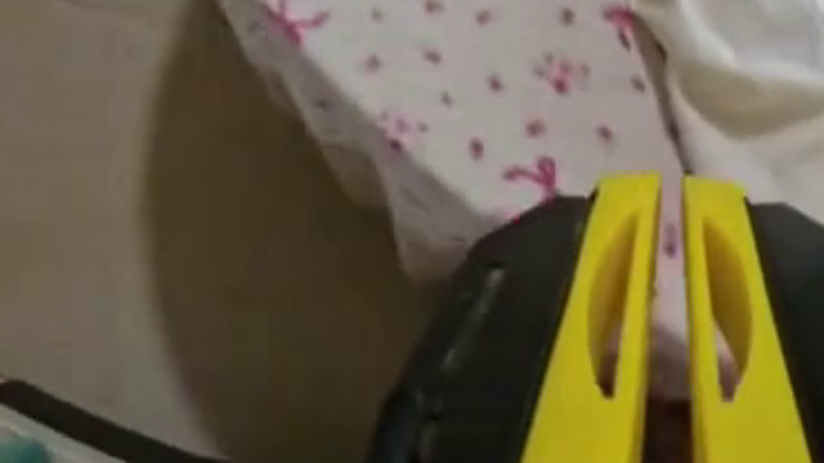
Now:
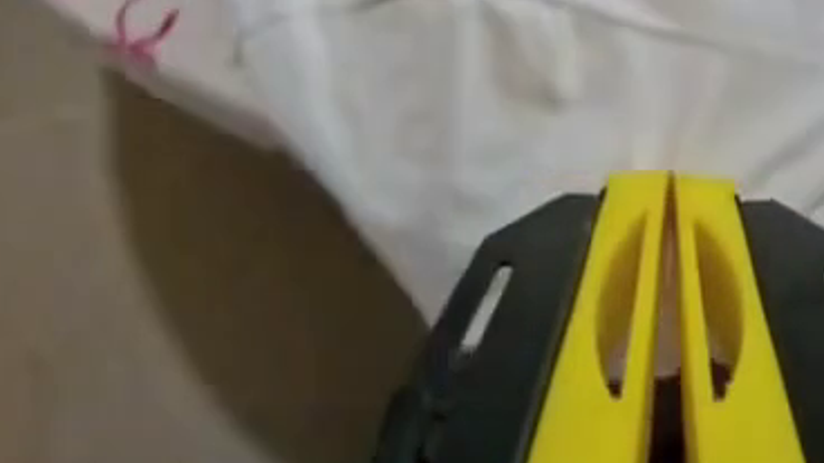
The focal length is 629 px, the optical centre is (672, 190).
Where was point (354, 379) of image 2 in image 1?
[302, 376]
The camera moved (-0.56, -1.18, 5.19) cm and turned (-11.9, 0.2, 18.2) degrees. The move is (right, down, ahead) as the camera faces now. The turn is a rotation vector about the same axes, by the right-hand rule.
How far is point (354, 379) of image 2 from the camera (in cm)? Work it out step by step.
Same point in image 1: (302, 376)
Lens distortion: too large to triangulate
Depth by eye ≈ 82.1 cm
